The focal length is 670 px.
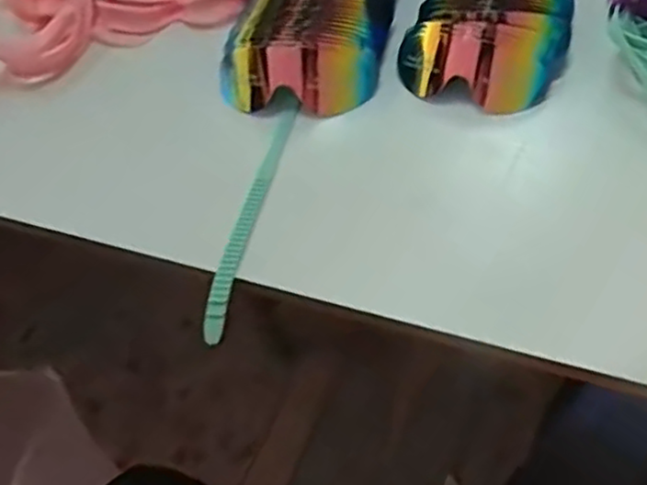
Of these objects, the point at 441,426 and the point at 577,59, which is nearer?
the point at 577,59

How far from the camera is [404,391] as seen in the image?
1163mm

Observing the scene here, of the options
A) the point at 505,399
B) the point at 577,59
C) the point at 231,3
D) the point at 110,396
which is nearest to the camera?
the point at 577,59

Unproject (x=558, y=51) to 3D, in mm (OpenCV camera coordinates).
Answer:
(197, -159, 521)

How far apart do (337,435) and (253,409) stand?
16.2cm

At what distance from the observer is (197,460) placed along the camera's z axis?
1.174 metres

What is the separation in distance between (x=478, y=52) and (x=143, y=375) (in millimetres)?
966

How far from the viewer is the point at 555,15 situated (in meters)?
0.523

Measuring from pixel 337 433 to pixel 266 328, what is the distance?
0.215m

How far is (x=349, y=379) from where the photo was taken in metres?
1.201

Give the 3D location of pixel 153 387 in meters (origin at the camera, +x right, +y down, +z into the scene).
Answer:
(-0.280, 0.242, 1.298)

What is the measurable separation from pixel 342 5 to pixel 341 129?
11.4 centimetres

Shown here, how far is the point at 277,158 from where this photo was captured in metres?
0.517

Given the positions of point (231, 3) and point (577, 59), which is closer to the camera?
point (577, 59)

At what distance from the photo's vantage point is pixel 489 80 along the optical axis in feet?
1.730

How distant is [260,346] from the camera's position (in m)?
1.259

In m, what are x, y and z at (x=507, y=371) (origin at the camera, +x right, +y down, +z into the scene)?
(0.295, 0.204, 1.059)

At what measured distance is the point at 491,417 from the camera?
3.497 ft

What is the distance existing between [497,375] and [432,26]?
68.2 cm

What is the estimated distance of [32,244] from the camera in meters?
1.435

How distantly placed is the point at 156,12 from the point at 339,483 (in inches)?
31.75

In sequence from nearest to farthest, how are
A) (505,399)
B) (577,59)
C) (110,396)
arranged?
(577,59) < (505,399) < (110,396)
